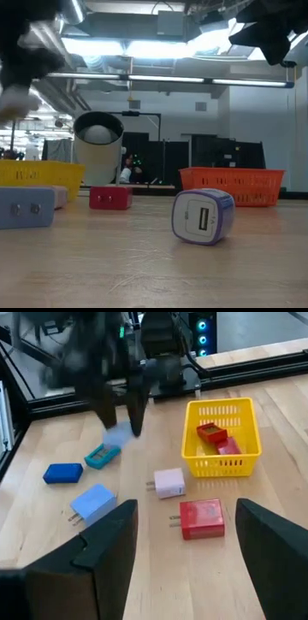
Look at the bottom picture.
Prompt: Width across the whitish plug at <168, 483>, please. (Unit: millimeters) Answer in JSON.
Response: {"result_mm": 43}

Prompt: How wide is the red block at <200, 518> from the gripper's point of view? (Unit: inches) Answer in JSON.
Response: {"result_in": 2.2}

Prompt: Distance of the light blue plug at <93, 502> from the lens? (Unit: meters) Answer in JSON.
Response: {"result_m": 0.406}

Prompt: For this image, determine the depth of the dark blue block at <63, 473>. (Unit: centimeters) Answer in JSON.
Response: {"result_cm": 48.0}

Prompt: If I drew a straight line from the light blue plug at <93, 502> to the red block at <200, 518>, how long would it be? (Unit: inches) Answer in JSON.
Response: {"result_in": 6.2}

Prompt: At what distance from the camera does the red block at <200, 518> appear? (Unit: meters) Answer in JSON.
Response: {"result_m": 0.358}

